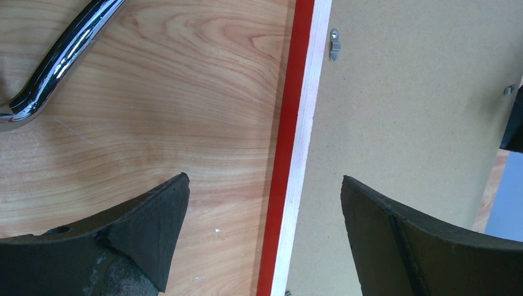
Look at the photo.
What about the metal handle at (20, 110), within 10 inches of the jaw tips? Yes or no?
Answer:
Yes.
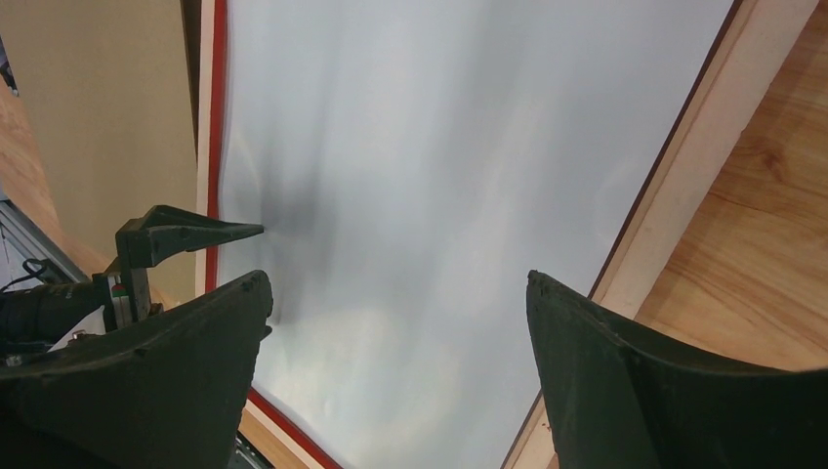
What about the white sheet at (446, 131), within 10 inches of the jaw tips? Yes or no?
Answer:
Yes.
